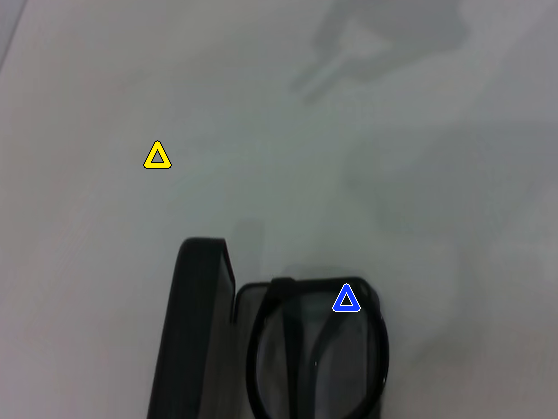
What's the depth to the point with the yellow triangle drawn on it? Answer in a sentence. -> The point with the yellow triangle drawn on it lies at roughly 0.332 m from the camera.
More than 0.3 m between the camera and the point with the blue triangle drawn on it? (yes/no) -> No
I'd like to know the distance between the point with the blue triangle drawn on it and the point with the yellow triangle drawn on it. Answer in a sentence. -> The point with the blue triangle drawn on it and the point with the yellow triangle drawn on it are 0.166 m apart.
